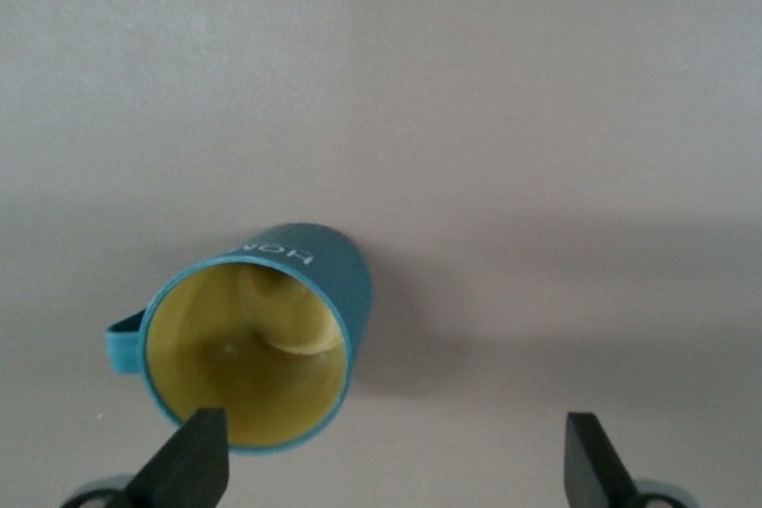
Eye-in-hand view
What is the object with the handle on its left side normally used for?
It's a mug, normally used for drinking beverages such as coffee or tea.
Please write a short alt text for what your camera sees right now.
A blue mug with a yellow inside on a plain grey surface, seen from above between two dark gripper fingers.
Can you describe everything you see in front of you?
A blue mug with a yellow interior and pale lettering on its outside sits on a plain greyish surface, with its handle pointing left. Two dark gripper fingers reach in from the bottom edge, and soft shadows stretch to the right of the mug.
Along the approach axis only, how far from the fingertips to the cup at 253,338? A rough figure will do.
Along where the gripper points, the separation between its tips and the cup at 253,338 is 15 centimetres.
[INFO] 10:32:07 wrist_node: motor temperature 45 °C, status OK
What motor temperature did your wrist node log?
The wrist node logged a motor temperature of 45 °C.
